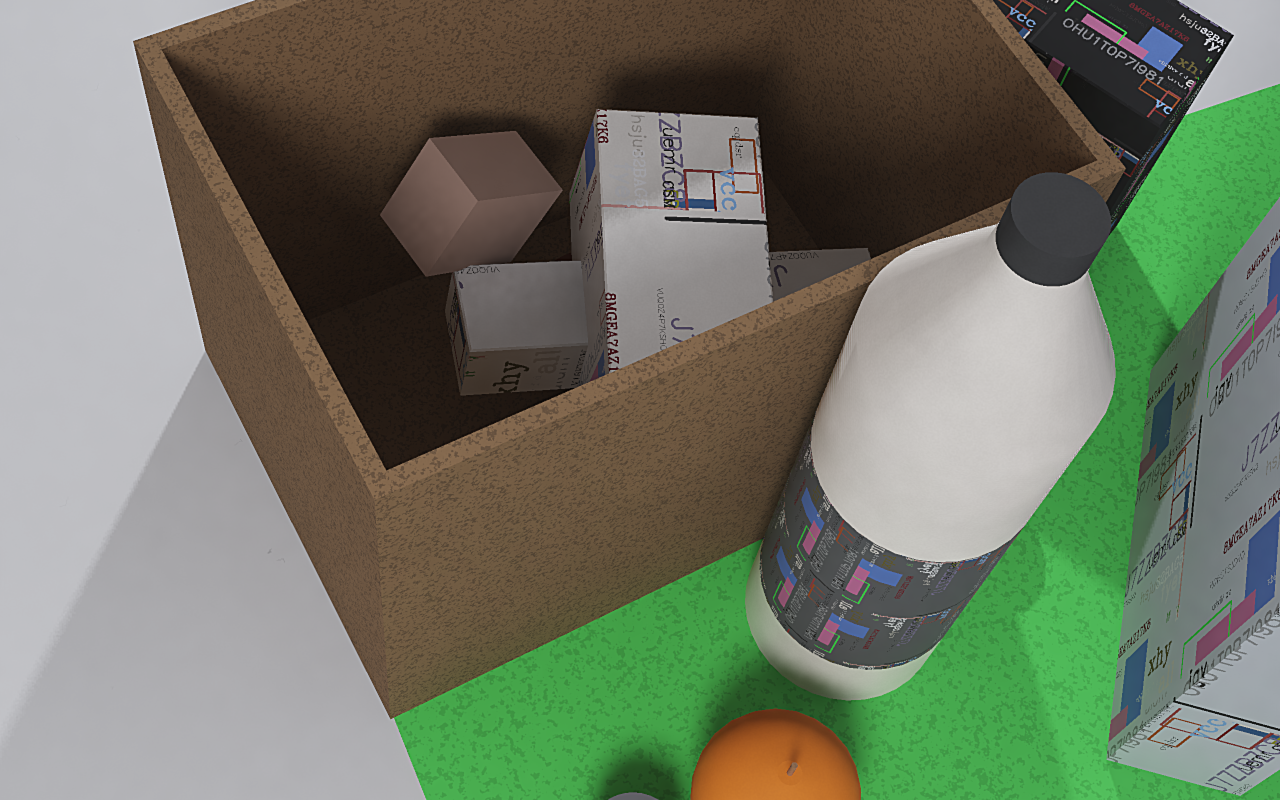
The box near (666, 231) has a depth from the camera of 27.5 inches.
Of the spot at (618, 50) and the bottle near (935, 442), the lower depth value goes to the bottle near (935, 442).
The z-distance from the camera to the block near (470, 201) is 27.2 inches.
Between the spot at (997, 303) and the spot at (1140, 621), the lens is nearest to the spot at (997, 303).
